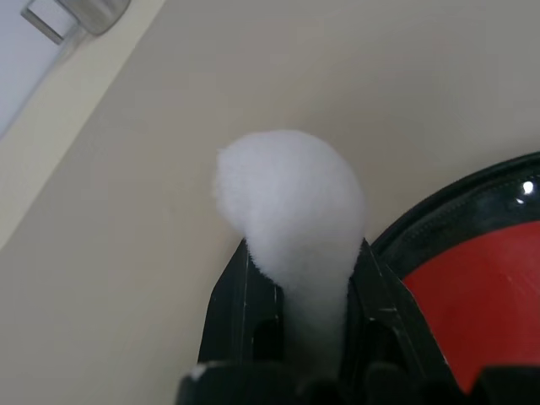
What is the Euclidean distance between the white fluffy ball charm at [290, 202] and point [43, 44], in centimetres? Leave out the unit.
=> 51.2
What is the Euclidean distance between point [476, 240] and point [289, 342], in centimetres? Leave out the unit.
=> 7.7
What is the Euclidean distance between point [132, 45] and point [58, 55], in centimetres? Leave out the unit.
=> 16.5
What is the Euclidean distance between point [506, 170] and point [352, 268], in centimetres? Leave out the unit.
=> 7.6
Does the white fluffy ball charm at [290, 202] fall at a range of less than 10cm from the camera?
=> Yes.
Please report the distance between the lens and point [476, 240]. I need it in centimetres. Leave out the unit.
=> 10.6
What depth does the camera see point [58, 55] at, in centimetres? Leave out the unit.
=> 43.9
